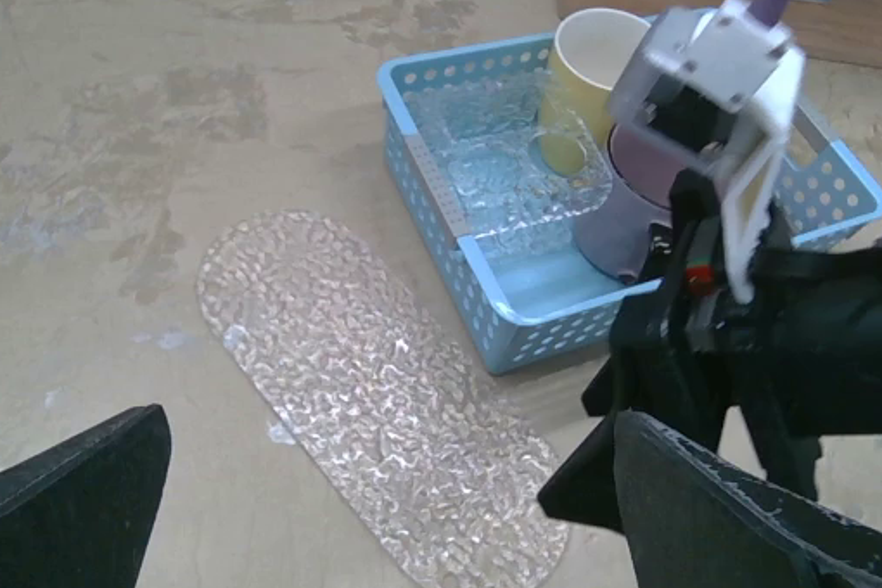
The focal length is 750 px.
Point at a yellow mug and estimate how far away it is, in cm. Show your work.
Pixel: (597, 37)
Opposite edges: (552, 166), (610, 9)
Apparent span = √((610 − 552)² + (166 − 9)²) = 167 px
Physical span ≈ 11.5 cm
Depth = focal length × physical span / apparent span = 750 × 11.5 / 167 = 51.6 cm
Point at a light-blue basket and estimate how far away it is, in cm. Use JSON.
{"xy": [526, 329], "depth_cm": 41.1}
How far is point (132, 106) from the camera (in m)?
0.548
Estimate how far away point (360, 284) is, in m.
0.497
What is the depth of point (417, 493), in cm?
43.0
